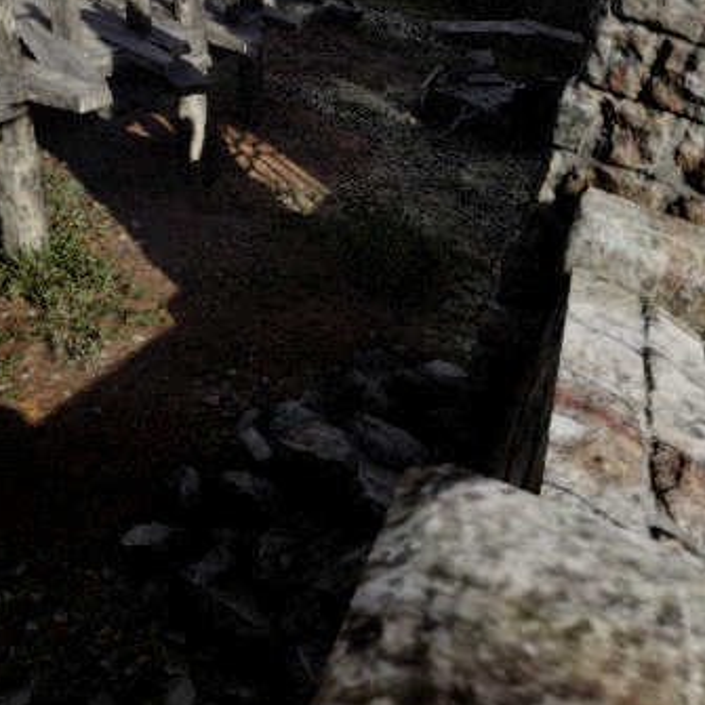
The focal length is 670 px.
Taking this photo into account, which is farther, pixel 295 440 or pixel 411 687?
pixel 295 440

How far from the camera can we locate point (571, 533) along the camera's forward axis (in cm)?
62

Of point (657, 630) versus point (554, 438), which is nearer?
point (657, 630)

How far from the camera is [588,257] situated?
3.35m

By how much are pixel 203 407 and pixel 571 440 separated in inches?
194

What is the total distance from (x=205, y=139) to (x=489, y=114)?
5.95 meters

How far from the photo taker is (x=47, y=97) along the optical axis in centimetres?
655

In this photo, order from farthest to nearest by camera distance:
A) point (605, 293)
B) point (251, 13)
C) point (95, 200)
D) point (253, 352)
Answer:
point (251, 13) > point (95, 200) > point (253, 352) > point (605, 293)

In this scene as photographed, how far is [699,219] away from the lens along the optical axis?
3569mm

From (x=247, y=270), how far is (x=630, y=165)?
19.3 feet

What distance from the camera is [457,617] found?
519 millimetres

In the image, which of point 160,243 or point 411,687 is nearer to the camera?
point 411,687

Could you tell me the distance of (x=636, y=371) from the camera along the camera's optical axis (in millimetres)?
2645

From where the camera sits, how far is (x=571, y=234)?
3.38m

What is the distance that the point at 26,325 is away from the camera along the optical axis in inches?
272

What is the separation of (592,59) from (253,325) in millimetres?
5072

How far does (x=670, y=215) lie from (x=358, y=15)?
2151 centimetres

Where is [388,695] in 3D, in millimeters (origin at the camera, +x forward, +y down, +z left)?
(455, 239, -26)

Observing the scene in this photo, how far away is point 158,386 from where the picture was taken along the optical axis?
6.69 meters

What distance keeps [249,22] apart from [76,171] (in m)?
3.90

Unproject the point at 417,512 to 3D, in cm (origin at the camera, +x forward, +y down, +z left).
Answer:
(62, 15, -6)

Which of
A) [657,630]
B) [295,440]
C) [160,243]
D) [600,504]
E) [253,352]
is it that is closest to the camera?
[657,630]

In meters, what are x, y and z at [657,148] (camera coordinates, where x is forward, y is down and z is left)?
(3.48, -1.09, -1.64)
